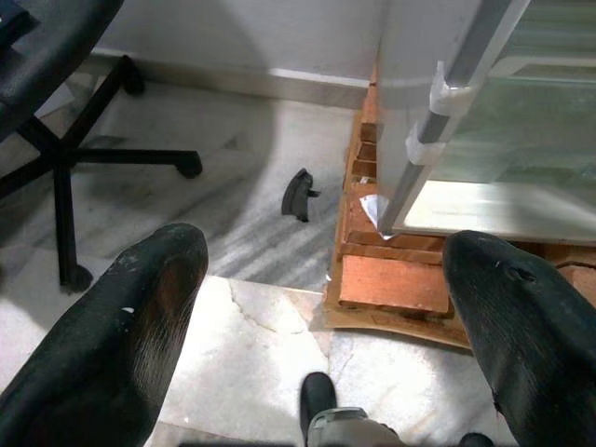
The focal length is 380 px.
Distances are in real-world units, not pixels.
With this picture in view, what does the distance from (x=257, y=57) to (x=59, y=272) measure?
24.22 inches

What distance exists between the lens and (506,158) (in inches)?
21.21

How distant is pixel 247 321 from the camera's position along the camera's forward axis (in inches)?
29.33

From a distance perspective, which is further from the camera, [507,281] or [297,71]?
[297,71]

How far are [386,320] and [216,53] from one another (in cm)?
68.9

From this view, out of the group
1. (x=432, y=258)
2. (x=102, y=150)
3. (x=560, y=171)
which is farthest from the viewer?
(x=102, y=150)

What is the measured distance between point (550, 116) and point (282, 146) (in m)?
0.57

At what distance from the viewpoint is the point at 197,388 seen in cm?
69.6

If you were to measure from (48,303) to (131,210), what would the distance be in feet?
0.81

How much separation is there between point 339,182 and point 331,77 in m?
0.24

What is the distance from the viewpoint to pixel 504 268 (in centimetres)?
7.4

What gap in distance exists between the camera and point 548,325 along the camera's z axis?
6.0cm

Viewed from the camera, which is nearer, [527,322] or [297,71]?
[527,322]

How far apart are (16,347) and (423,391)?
0.78 metres

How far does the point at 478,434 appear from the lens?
0.65 metres

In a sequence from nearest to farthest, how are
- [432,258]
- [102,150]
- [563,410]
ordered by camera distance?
1. [563,410]
2. [432,258]
3. [102,150]

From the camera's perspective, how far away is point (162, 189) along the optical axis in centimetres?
87.1

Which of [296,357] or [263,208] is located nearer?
[296,357]

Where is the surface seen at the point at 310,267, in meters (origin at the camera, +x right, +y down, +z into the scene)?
(0.023, 0.094, 0.788)

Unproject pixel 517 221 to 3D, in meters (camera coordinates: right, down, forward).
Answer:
(0.328, -0.002, 0.566)

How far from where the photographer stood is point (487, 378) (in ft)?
0.26

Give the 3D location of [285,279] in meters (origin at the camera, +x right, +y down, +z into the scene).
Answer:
(-0.029, 0.118, 0.778)

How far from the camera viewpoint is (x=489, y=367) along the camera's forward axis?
77 mm
